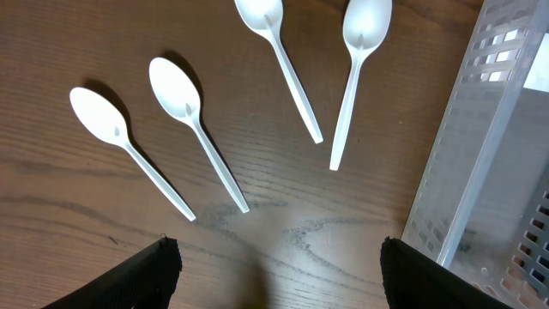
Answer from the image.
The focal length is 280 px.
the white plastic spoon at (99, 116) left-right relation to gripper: left
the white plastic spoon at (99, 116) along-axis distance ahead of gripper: 18 cm
